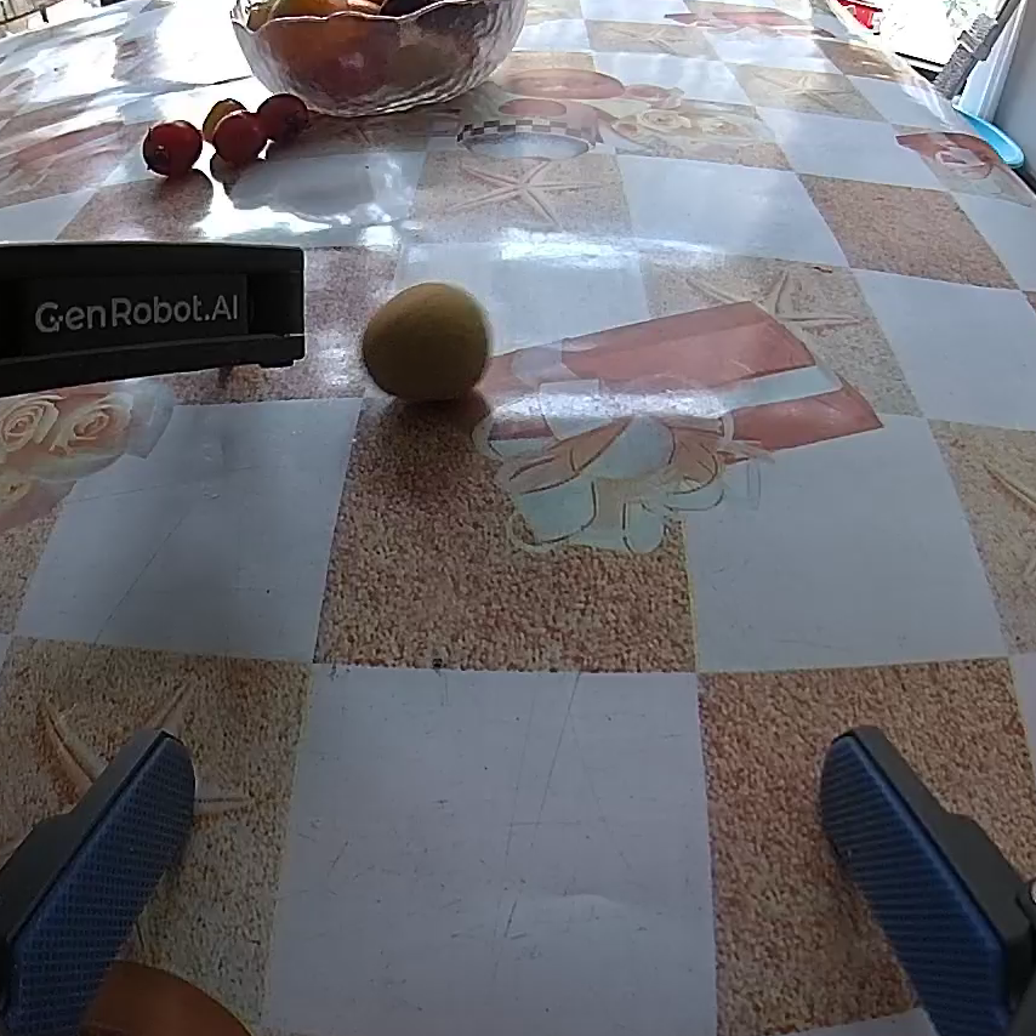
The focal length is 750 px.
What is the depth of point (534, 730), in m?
0.12
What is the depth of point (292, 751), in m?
0.12
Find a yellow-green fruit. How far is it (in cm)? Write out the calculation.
Pixel: (425, 346)
Endpoints: (362, 342), (489, 342)
Apparent size = 489 - 362 = 127 px
Actual size ≈ 2.6 cm
Depth = focal length × actual size / apparent size = 750 × 2.6 / 127 = 15.4 cm
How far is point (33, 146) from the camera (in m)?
0.28
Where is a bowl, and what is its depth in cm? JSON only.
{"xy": [351, 62], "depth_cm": 23.2}
